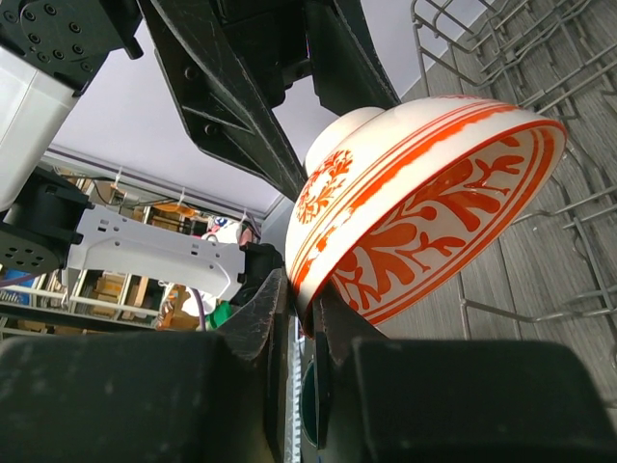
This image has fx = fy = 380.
Guess how far the spot at <5, 324> is from the lens.
305.9 cm
Guess how far the spot at <271, 370> is from the lens.
7.1 cm
Guess how far the spot at <22, 238> is from the lens.
35.7 cm
Guess how far the spot at <388, 313> is from the lens.
18.1 cm
